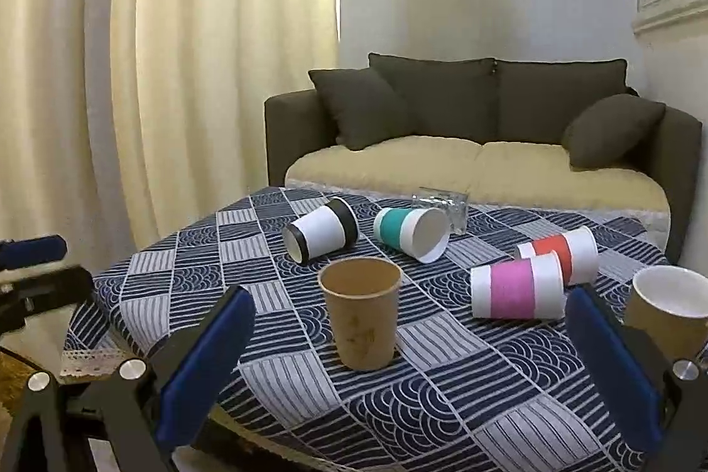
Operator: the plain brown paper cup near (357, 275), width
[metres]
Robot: about 0.056 metres
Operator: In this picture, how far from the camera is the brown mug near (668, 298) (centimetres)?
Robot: about 32.3 centimetres
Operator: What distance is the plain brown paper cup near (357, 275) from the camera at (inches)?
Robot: about 13.5 inches
